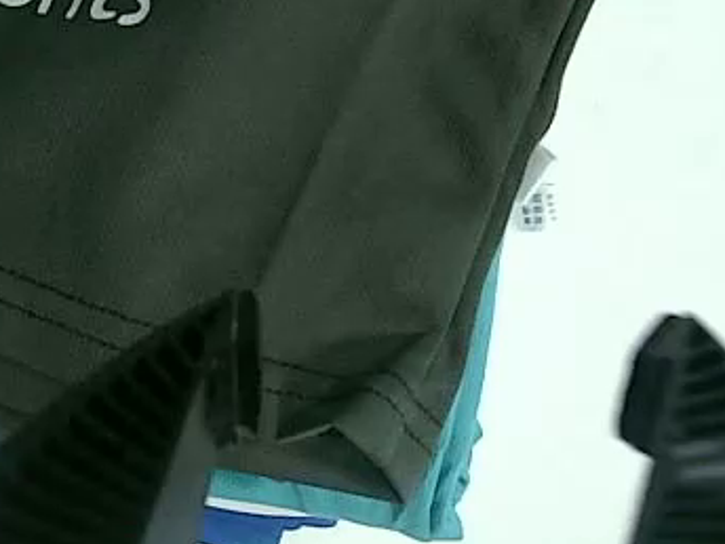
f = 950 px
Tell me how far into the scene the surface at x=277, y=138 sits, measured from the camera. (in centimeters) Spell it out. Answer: twenty centimetres
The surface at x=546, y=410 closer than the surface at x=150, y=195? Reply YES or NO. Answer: NO
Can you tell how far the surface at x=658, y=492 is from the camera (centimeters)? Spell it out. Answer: ten centimetres
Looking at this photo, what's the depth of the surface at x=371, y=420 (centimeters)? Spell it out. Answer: twenty centimetres
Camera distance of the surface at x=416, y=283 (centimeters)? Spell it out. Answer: twenty-one centimetres
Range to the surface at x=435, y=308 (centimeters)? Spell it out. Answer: twenty-one centimetres
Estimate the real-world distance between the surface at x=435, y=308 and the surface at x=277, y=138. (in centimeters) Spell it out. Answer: five centimetres
